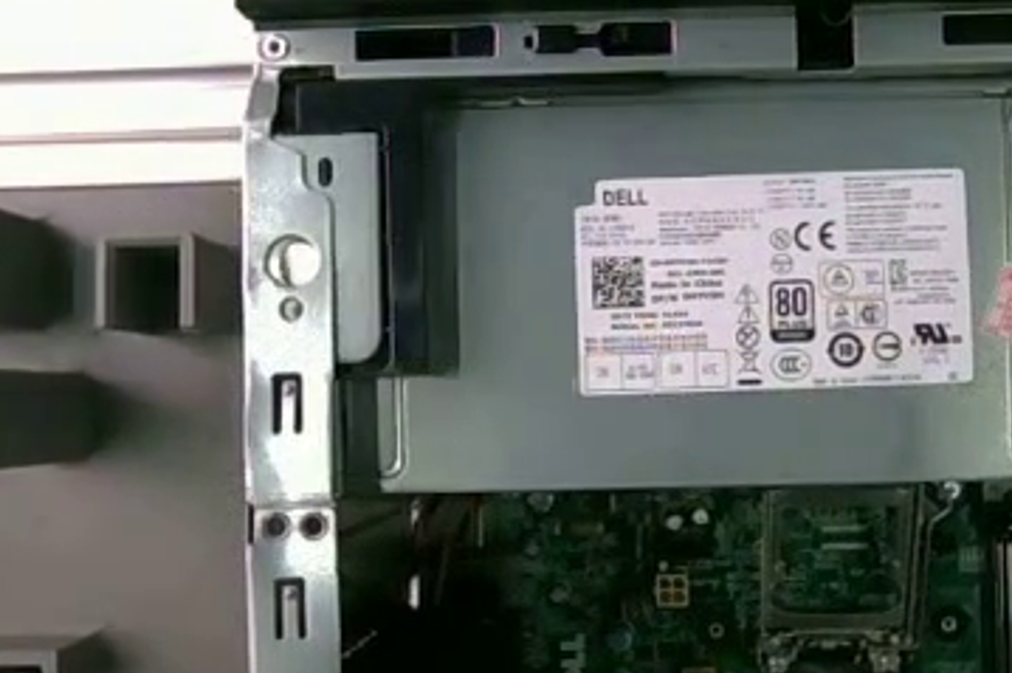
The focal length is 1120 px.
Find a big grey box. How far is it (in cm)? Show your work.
Location: (508, 420)
Endpoints: (704, 86), (713, 483)
Size in pixels = √((713 − 704)² + (483 − 86)²) = 397 px
True size ≈ 7.8 cm
Depth = focal length × true size ÷ size in pixels = 1120 × 7.8 ÷ 397 = 22.0 cm
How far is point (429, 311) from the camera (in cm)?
21.5
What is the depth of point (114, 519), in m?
0.373
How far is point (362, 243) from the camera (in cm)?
20.9
